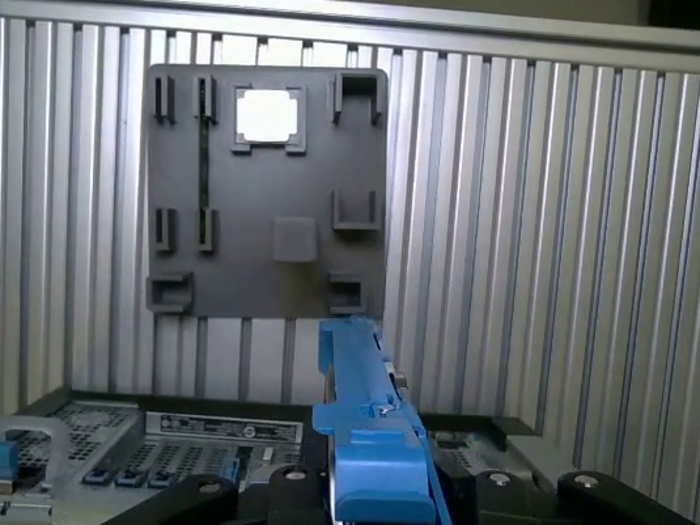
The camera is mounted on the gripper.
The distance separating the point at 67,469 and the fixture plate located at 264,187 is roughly 10.3 inches.
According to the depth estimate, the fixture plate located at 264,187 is 17.6 inches from the camera.
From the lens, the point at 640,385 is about 19.2 inches away.
